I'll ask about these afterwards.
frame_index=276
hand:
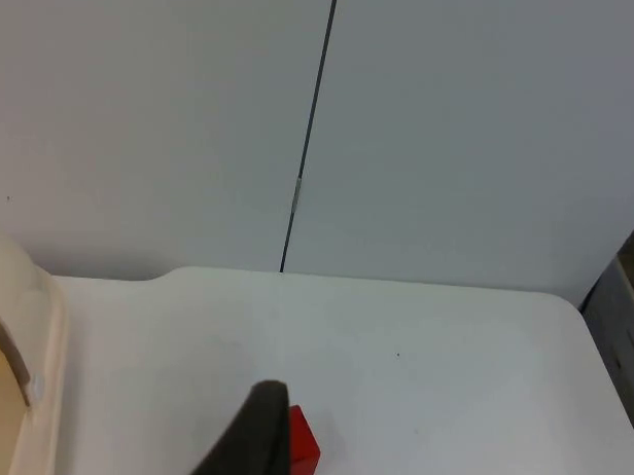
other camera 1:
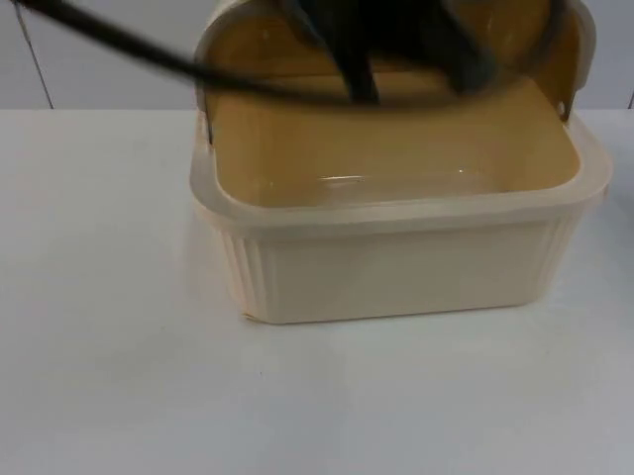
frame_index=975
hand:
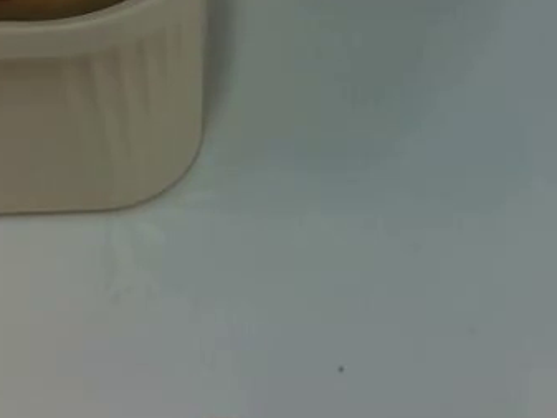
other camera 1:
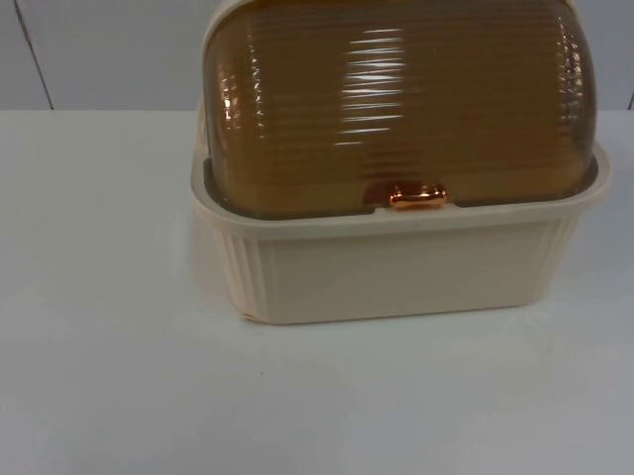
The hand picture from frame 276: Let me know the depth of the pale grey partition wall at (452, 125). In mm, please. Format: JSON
{"value_mm": 606}
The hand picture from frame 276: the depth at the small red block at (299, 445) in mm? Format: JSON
{"value_mm": 527}
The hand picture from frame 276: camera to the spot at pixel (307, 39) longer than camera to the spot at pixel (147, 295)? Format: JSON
{"value": false}
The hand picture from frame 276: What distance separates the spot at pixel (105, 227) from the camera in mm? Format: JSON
{"value_mm": 674}
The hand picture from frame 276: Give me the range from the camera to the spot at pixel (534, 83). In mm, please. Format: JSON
{"value_mm": 576}
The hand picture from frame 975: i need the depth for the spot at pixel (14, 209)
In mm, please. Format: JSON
{"value_mm": 498}
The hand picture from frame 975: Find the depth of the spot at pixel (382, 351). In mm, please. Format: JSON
{"value_mm": 448}
